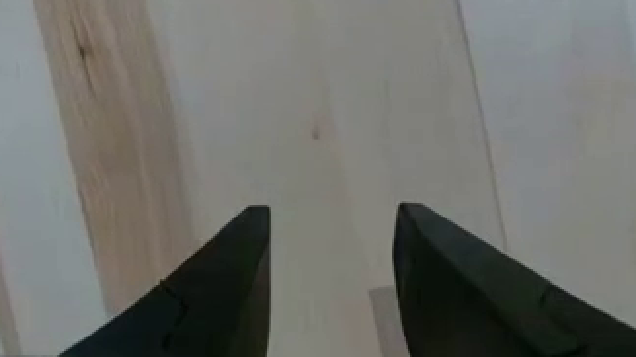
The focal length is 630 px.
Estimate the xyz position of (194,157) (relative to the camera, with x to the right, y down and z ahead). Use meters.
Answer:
(-0.040, -0.007, 0.199)

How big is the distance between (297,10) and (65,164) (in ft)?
0.30

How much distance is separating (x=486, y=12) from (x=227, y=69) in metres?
0.08

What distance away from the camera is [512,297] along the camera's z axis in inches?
2.90

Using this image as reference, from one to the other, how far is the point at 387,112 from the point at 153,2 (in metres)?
0.08

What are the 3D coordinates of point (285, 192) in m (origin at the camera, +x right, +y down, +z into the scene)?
(-0.010, 0.004, 0.198)

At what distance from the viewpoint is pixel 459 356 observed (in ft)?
0.26

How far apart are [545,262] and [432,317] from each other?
116mm

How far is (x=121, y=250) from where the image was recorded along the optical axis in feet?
0.68

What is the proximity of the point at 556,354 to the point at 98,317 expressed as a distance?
0.18 metres

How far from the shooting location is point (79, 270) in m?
0.21

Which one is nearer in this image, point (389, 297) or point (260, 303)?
point (260, 303)

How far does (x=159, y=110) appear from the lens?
198 mm

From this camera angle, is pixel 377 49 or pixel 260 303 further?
pixel 377 49

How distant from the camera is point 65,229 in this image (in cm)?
21.0

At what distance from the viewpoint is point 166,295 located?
7.2 cm

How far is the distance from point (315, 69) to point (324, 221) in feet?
0.15

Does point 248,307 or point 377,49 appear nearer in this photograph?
point 248,307

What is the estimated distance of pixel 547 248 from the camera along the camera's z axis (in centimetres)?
19.1

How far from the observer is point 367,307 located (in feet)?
0.66

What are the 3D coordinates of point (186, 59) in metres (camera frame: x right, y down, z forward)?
(-0.042, -0.037, 0.194)
